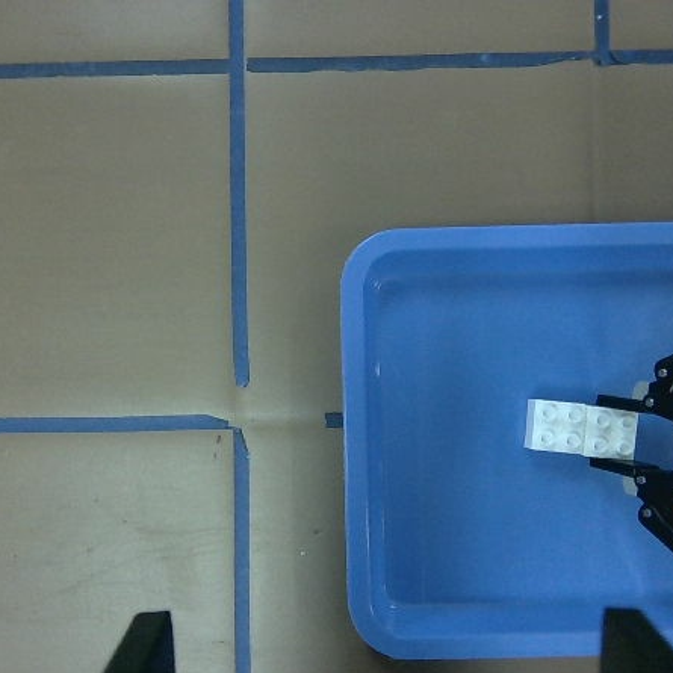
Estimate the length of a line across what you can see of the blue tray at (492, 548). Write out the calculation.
True span ≈ 26.4 cm
Opposite edges: (572, 225), (584, 654)
Span in pixels = √((584 - 572)² + (654 - 225)²) = 429 px
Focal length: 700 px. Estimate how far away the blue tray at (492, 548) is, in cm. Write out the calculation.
Distance from the camera = focal length × true span / span in pixels = 700 × 26.4 / 429 = 43.1 cm
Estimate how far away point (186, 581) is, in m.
0.464
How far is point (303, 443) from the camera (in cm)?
46.6
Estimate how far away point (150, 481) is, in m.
0.467
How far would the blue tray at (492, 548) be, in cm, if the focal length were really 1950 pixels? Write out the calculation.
Distance from the camera = focal length × true span / span in pixels = 1950 × 26.4 / 429 = 120.0 cm
